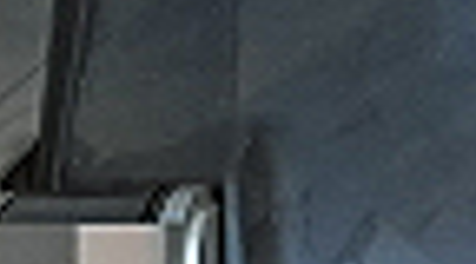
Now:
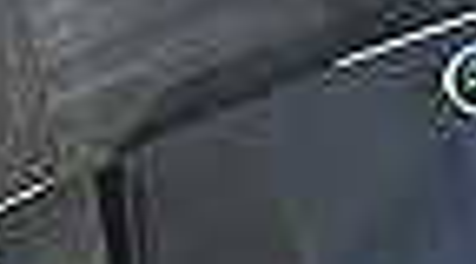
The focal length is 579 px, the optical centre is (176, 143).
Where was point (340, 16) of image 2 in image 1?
out of view
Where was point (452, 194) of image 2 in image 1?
[410, 30]
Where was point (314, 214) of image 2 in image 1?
[270, 31]
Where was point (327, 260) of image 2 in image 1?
[270, 76]
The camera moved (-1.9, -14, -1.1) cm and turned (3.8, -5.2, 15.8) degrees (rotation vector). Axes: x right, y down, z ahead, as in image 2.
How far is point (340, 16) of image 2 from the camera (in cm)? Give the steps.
Match in image 1: out of view, so can't triangulate
Depth by eye ~ 74.8 cm
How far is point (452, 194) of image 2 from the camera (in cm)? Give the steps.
Match in image 1: (410, 30)
Lens distortion: small
Corrected for the turn = (410, 30) rotated by (-3.8, 5.2, -15.8) degrees = (433, -3)
Parallax in y = -3 - 194 = -197 px
Pixels from centre = -3 - 143 = -146 px
Depth = (focal length * move down - pixels from centre * move ahead) / parallax = (579 * (-14) - (-146) * (-1.1)) / (-197) = (-8106 - 160.6) / (-197) = -8266.6 / (-197) = 42.0 cm
